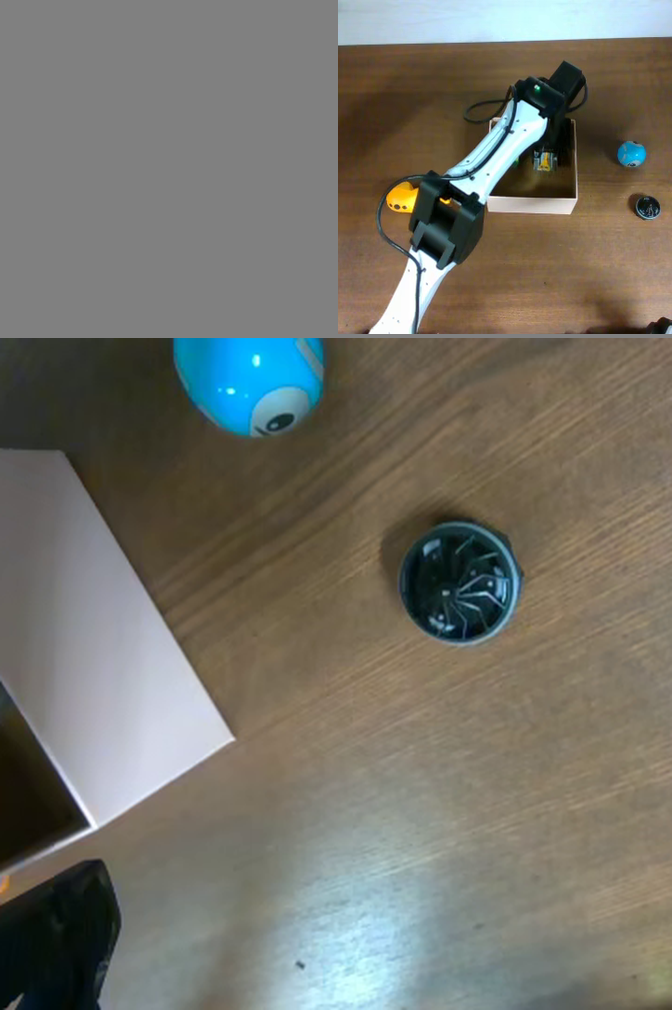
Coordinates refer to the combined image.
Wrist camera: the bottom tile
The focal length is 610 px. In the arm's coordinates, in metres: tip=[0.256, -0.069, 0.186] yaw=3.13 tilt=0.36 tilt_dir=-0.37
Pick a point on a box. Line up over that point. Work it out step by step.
Box: pixel (58, 619)
Going straight down, the gripper lands at: (555, 626)
Offset right in the image: about -0.222 m
Offset up in the image: about -0.002 m
Image right, in the arm's axes = (cos(yaw), sin(yaw)) = (cos(3.13), sin(3.13)) = (-1.000, 0.012)
Image up, in the arm's axes = (-sin(yaw), cos(yaw)) = (-0.012, -1.000)
Move = offset right * image right + offset up * image up = -0.222 * (-1.000, 0.012) + (-0.002) * (-0.012, -1.000) = (0.222, -0.001) m
Goal = tip + move = (0.256, -0.069) + (0.222, -0.001) = (0.478, -0.070) m
Length of the move = sqrt(0.222^2 + (-0.001)^2) = 0.222 m
Lined up to begin with (within 0.02 m)? 0.222 >= 0.02, so no
